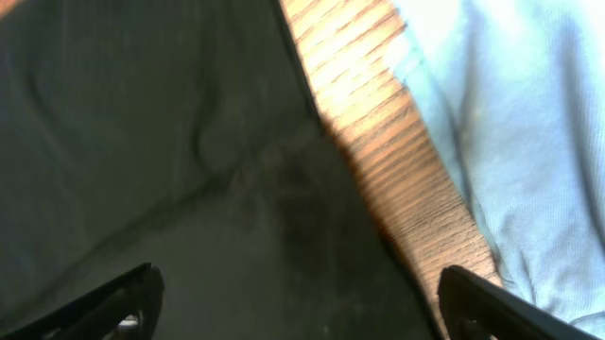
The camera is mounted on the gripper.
aligned with the black garment at pixel column 173, row 169 within 5 cm? True or false?
false

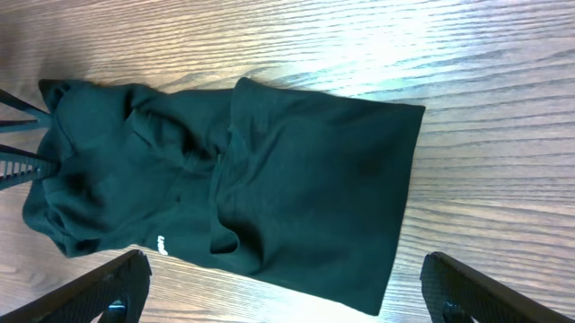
aligned with the black garment at pixel column 252, row 171 within 4 cm? True or false?
false

